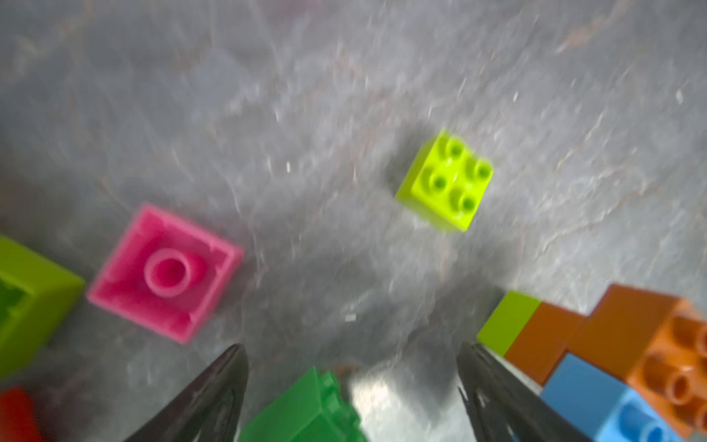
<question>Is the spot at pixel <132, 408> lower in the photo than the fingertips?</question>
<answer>Yes.</answer>
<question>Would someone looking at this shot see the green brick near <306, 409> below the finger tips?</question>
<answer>Yes.</answer>
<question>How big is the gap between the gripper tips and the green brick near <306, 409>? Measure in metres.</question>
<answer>Around 0.021 m, I'd say.</answer>
